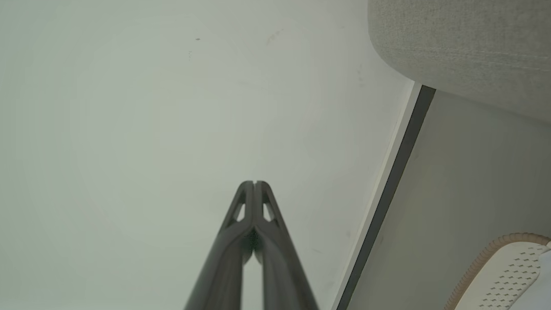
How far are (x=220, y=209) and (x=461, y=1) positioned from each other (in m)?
0.670

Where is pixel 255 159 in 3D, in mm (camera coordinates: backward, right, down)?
(-678, -57, 12)

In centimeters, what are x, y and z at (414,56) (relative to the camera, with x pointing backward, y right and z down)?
(-28.7, 15.0, -10.7)

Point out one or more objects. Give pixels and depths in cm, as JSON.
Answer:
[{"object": "basket", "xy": [498, 270], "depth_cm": 34.6}]

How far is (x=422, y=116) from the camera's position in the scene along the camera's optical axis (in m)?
0.678

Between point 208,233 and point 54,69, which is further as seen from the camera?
point 208,233

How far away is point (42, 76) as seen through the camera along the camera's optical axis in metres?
0.529

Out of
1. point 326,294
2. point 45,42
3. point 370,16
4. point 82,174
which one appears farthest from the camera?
point 326,294

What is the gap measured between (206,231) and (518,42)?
0.764m

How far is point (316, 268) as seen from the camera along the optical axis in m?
0.857

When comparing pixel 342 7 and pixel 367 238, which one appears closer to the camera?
pixel 342 7

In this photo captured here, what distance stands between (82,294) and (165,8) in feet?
3.169

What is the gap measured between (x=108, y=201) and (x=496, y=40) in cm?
83.0

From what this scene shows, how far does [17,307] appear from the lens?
77.5 centimetres

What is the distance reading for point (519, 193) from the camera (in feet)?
1.489

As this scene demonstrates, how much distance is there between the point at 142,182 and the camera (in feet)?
2.180

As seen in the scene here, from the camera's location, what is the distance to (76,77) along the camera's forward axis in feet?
1.779

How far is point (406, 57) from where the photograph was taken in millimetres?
302
